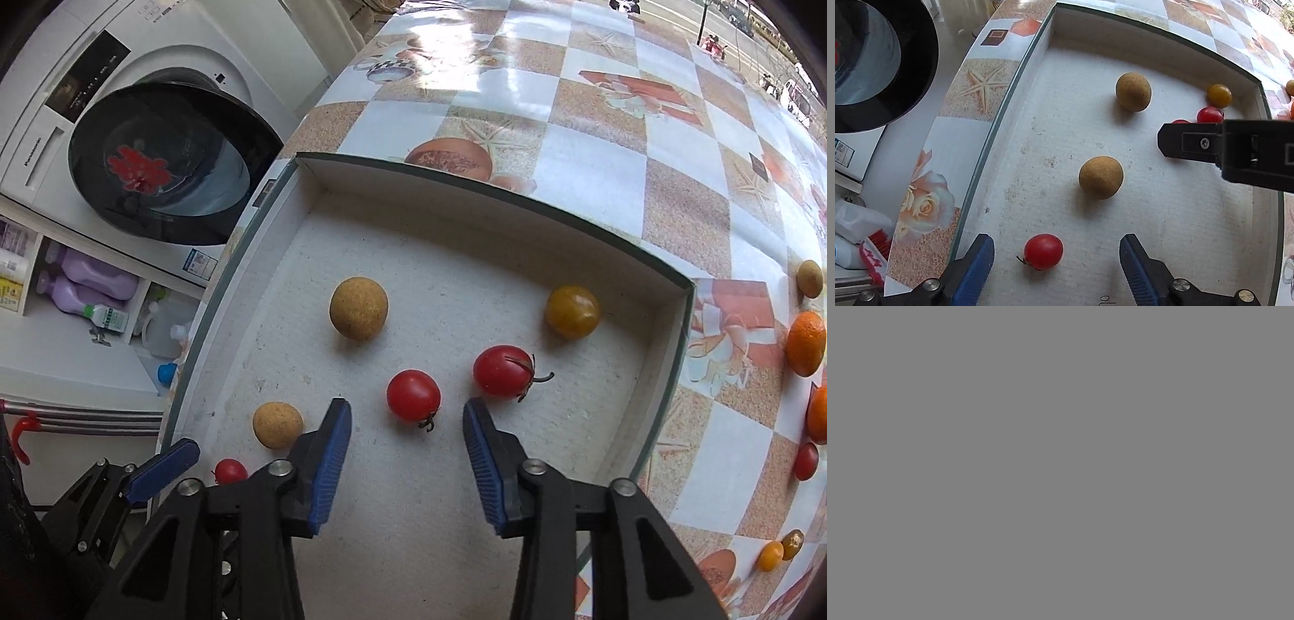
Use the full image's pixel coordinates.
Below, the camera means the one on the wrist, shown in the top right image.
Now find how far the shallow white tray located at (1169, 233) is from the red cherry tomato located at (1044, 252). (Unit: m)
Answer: approximately 0.082 metres
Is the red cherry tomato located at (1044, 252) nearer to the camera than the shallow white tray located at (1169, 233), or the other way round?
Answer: the red cherry tomato
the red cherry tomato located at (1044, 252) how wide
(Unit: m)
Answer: approximately 0.020 metres
